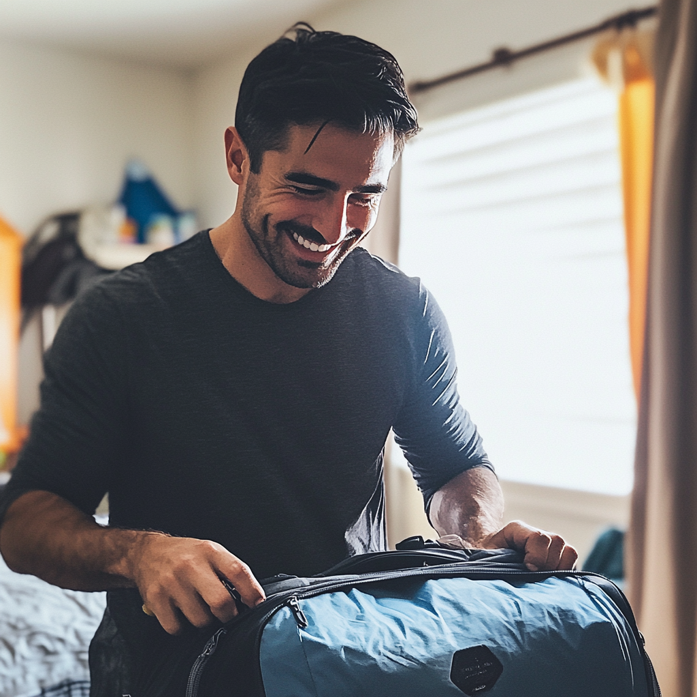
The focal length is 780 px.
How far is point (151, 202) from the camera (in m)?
3.543
